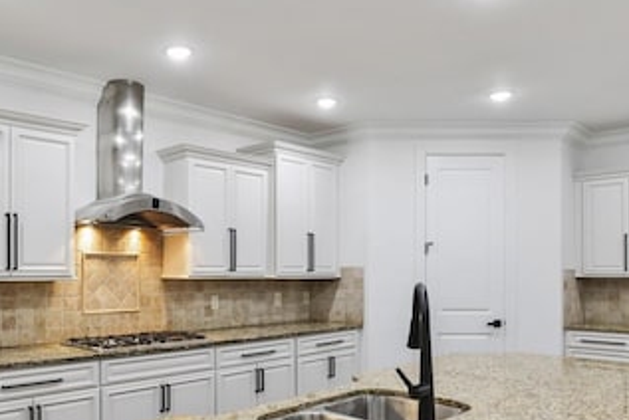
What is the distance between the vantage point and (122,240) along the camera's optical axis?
4.14 m

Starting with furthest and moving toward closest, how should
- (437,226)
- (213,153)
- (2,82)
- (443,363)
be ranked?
(437,226)
(213,153)
(2,82)
(443,363)

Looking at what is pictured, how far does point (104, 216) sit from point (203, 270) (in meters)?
0.95

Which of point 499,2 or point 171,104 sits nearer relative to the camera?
point 499,2

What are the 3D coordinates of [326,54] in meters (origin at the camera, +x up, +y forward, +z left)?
(0.85, 3.63, -0.05)

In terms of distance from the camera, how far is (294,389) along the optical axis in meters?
4.48

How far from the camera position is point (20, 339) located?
3505 millimetres

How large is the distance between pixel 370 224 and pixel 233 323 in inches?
54.2

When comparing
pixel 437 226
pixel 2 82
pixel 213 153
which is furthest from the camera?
pixel 437 226

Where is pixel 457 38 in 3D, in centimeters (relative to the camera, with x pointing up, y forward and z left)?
(86, 347, -71)

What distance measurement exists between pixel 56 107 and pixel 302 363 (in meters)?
2.42

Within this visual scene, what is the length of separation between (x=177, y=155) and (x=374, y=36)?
1599 millimetres

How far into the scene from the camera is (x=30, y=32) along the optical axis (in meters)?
3.13

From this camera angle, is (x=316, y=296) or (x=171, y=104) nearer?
(x=171, y=104)

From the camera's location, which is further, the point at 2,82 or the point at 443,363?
the point at 2,82

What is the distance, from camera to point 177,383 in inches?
143

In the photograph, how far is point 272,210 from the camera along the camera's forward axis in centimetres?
478

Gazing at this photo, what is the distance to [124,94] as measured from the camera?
12.7ft

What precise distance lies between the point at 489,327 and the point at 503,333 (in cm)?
12

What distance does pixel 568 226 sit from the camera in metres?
5.42

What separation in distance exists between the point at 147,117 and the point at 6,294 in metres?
1.56

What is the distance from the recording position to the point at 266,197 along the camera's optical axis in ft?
15.7

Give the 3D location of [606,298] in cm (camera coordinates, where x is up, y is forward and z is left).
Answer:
(-78, 571, -245)
